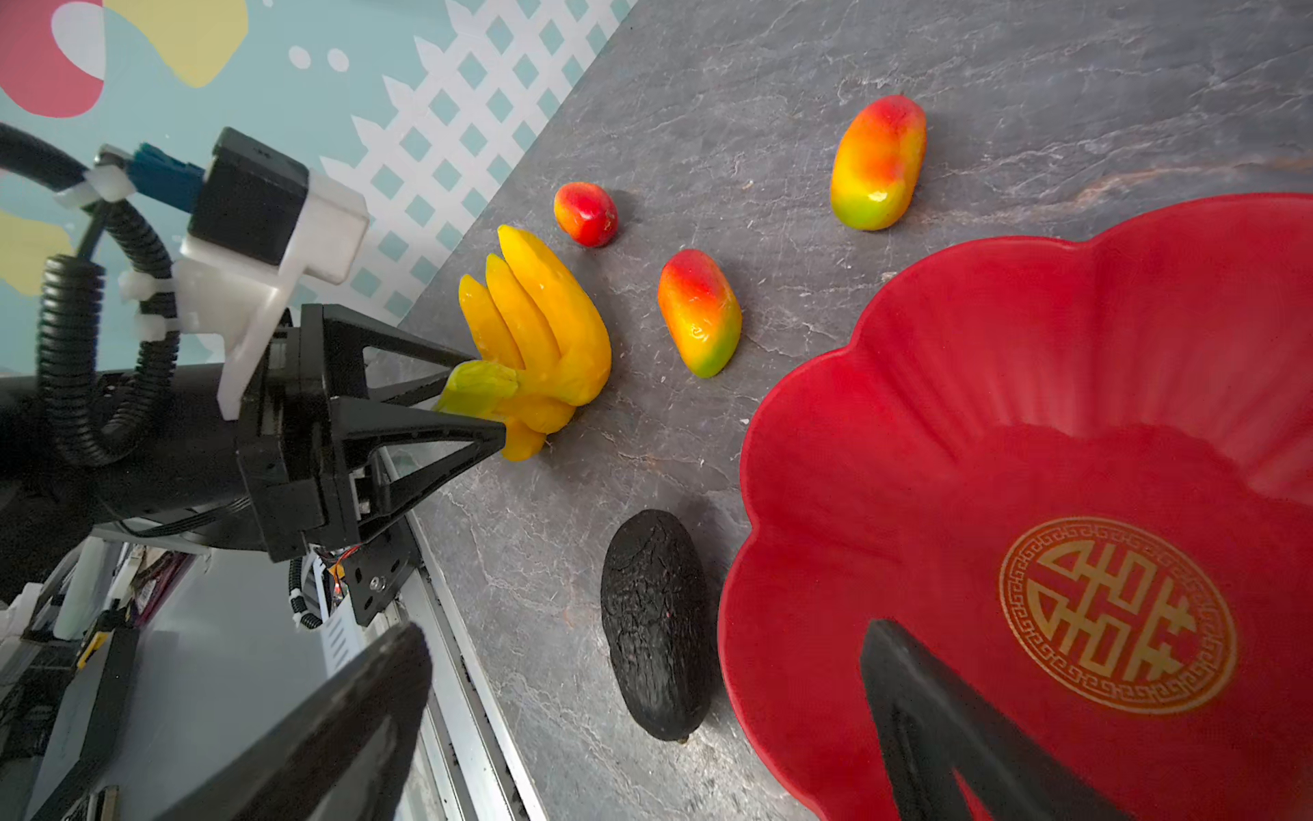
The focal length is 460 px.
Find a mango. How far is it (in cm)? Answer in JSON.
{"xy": [882, 146], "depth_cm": 25.3}
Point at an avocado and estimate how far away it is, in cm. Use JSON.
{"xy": [654, 585], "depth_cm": 21.0}
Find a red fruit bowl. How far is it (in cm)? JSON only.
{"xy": [1028, 477], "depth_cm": 19.2}
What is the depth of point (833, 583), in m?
0.20
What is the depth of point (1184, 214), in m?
0.16
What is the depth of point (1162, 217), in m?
0.16
